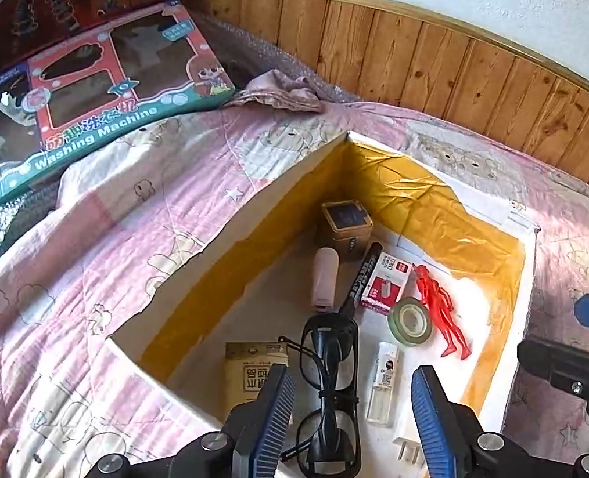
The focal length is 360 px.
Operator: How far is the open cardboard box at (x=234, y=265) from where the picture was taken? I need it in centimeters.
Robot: 30.2 cm.
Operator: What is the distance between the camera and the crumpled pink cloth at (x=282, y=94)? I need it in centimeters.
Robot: 58.5 cm.
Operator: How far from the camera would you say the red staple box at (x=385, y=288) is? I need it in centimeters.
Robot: 35.6 cm.
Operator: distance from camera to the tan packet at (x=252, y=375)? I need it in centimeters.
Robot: 27.3 cm.
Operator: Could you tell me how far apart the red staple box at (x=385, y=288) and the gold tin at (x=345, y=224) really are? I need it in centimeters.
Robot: 7.8 cm.
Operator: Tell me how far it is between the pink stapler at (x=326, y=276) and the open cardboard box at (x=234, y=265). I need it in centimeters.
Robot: 9.2 cm.
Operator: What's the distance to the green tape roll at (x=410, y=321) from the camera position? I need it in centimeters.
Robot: 33.2 cm.
